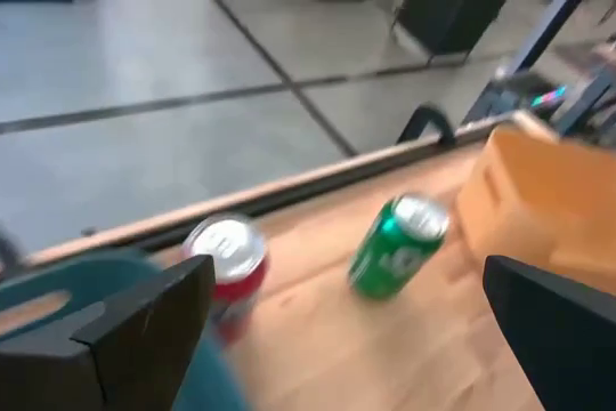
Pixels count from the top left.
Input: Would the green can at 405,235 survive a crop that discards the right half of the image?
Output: no
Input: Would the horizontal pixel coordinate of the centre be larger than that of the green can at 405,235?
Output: no
